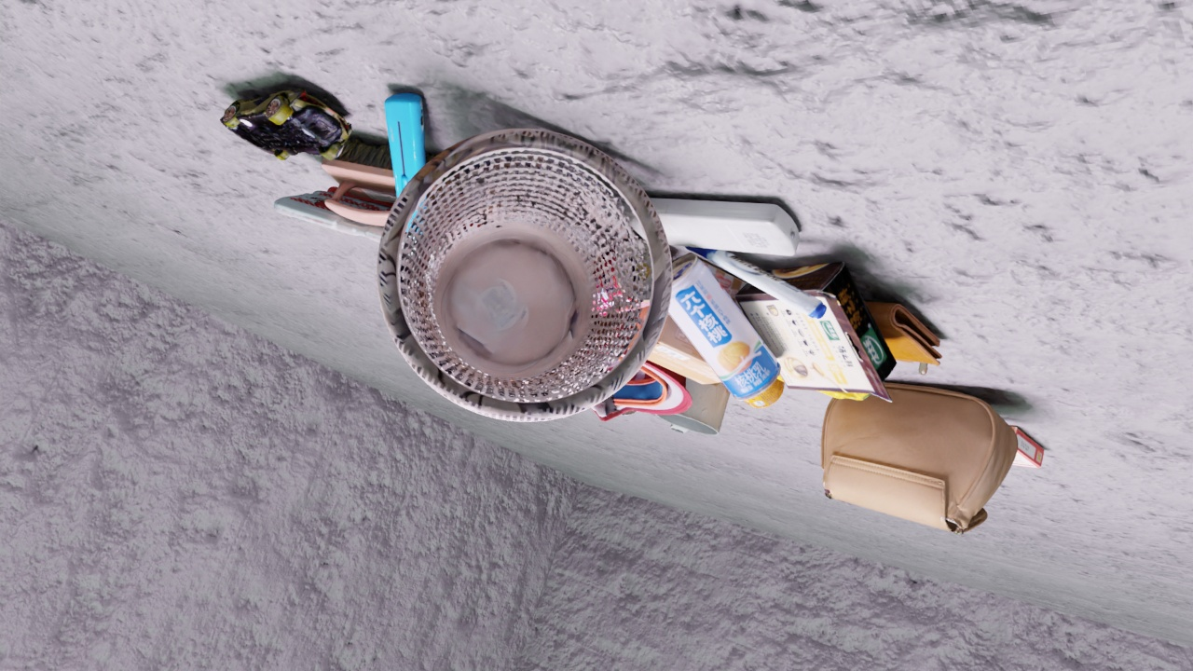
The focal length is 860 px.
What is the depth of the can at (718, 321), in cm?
77.0
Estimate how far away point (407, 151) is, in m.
0.75
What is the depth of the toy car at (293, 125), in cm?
79.8
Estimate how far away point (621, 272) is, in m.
0.81
